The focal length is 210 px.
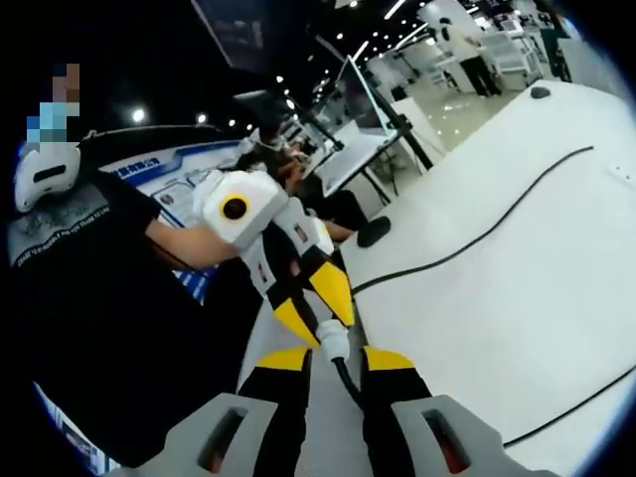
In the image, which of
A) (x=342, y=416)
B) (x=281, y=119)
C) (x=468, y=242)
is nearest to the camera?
(x=342, y=416)

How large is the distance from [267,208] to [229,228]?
42mm

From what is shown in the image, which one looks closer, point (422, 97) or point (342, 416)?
point (342, 416)

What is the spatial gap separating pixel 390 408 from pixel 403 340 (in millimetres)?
262

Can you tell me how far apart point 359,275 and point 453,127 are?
2932mm

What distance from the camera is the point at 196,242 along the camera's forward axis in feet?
1.061

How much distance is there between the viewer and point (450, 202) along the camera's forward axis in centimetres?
39.0

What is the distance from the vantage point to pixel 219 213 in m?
0.169

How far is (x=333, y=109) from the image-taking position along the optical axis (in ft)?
14.777

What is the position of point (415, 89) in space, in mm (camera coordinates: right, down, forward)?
(2227, -3970, 3860)

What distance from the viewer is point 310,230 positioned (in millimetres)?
182

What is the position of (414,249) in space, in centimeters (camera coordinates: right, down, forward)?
(17.1, 0.5, 38.8)

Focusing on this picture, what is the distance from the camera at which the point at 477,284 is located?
24.5 cm

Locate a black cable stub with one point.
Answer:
(349, 384)

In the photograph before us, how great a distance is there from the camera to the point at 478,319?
0.697 ft

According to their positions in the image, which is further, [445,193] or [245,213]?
[445,193]

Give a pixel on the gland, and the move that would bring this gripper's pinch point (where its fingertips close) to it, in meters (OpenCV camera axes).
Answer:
(333, 343), offset (0.000, 0.002, 0.003)

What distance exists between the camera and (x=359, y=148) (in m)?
0.620

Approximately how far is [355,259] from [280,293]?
35.5cm
